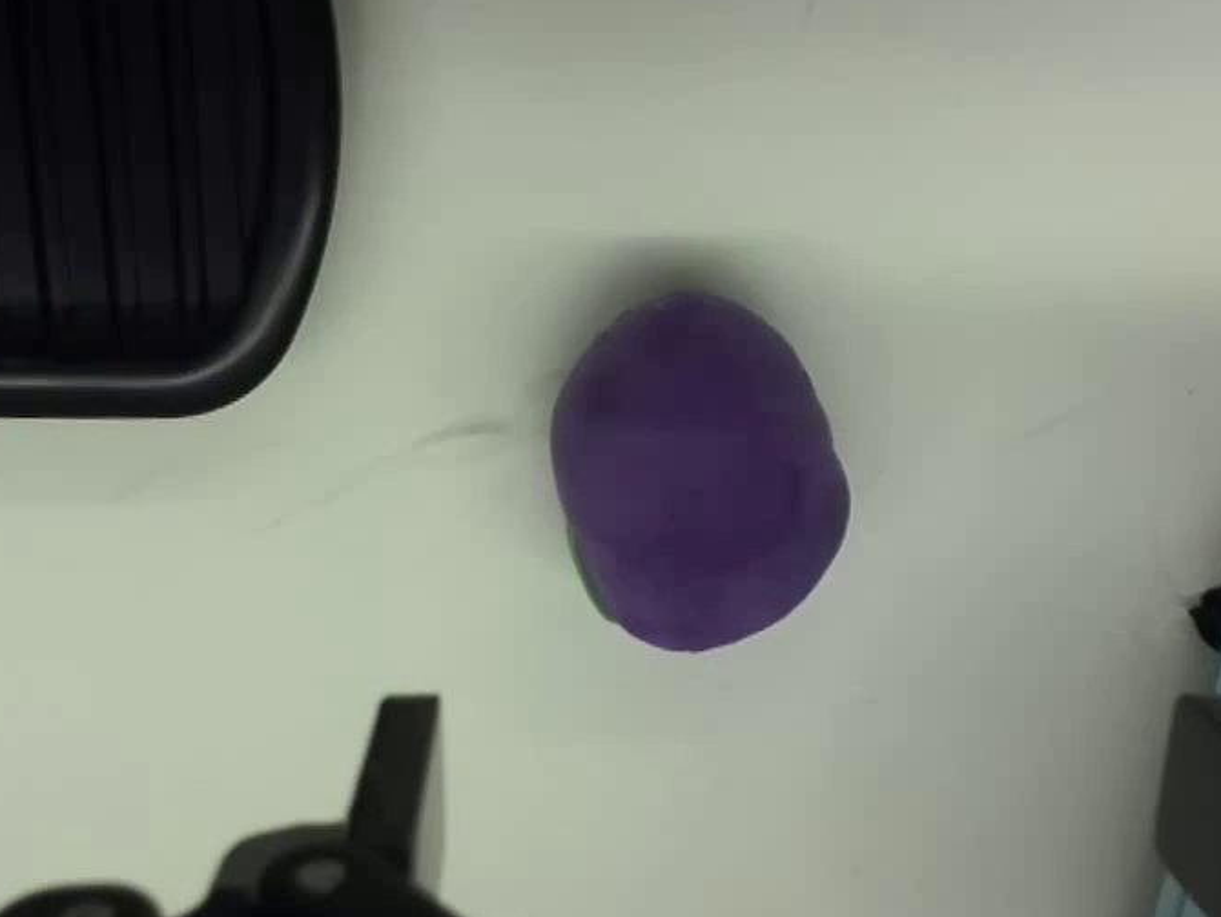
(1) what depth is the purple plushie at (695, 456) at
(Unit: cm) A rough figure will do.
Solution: About 32 centimeters.
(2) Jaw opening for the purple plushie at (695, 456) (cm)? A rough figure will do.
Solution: About 7 centimeters.
